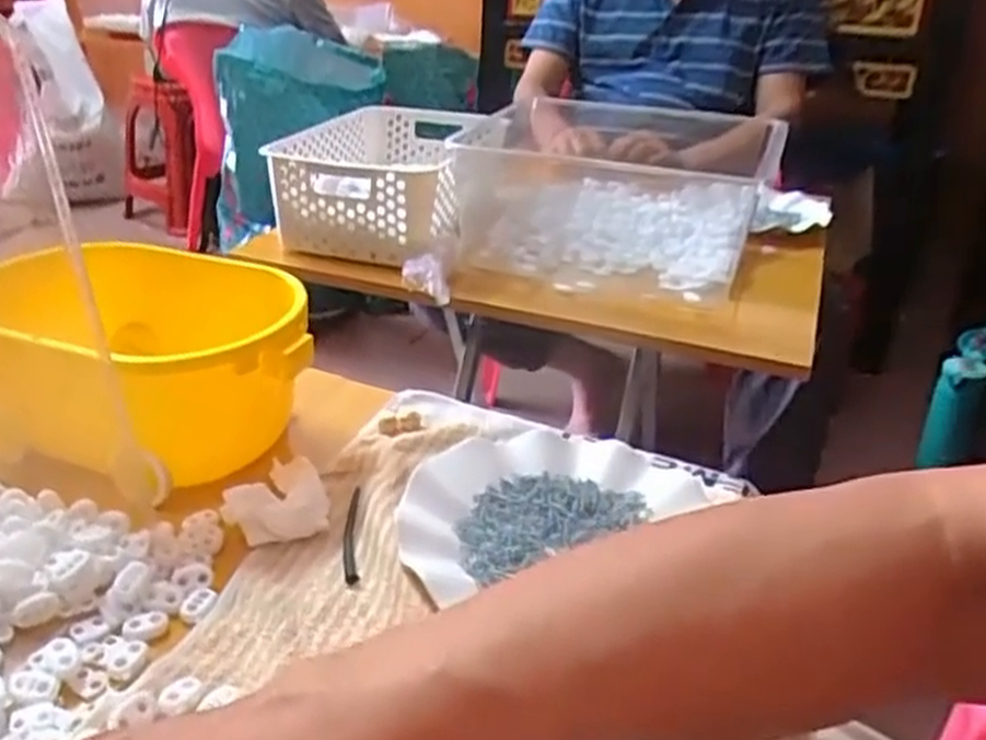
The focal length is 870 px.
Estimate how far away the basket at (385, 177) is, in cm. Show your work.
Edges: (282, 242), (484, 116)
Physical span ≈ 28.9 cm
Span in pixels = √((484 − 282)² + (242 − 116)²) = 238 px
Depth = focal length × physical span ÷ span in pixels = 870 × 28.9 ÷ 238 = 105.6 cm
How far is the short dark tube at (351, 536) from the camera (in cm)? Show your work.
Edges: (354, 488), (352, 587)
Physical span ≈ 5.8 cm
Span in pixels = √((354 − 352)² + (587 − 488)²) = 99 px
Depth = focal length × physical span ÷ span in pixels = 870 × 5.8 ÷ 99 = 51.0 cm
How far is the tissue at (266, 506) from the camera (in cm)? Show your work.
Edges: (224, 520), (324, 485)
Physical span ≈ 6.3 cm
Span in pixels = √((324 − 224)² + (520 − 485)²) = 106 px
Depth = focal length × physical span ÷ span in pixels = 870 × 6.3 ÷ 106 = 51.7 cm
